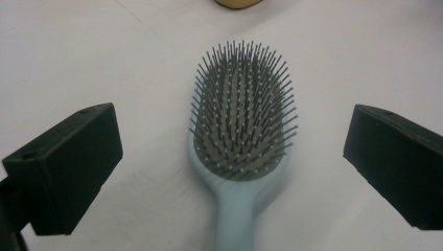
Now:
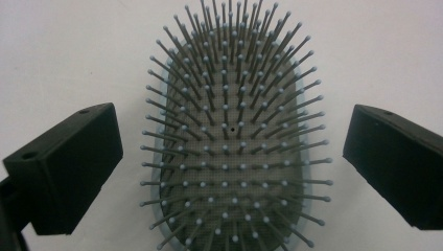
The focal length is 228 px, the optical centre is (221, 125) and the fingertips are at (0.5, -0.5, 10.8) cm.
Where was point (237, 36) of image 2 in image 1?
[248, 66]
